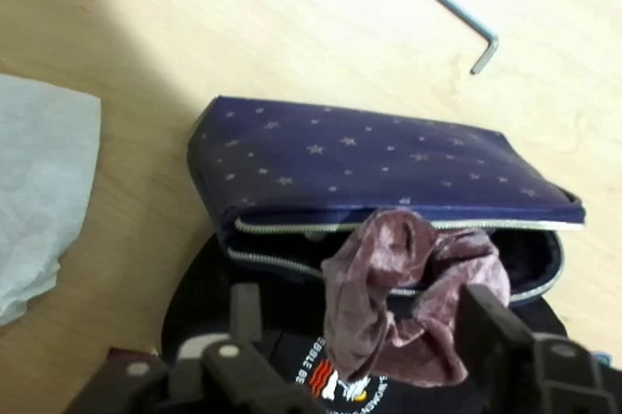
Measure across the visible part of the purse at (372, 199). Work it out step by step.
Physical size ≈ 17.7 cm
Edges: (193, 179), (583, 223)
Apparent size = √((583 − 193)² + (223 − 179)²) = 392 px
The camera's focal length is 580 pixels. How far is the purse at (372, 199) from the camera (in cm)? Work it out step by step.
Distance from the camera = focal length × physical size ÷ apparent size = 580 × 17.7 ÷ 392 = 26.2 cm
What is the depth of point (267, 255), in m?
0.23
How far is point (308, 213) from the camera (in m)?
0.23
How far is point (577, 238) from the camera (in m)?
0.38
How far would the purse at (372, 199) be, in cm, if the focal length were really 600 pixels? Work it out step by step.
Distance from the camera = focal length × physical size ÷ apparent size = 600 × 17.7 ÷ 392 = 27.1 cm
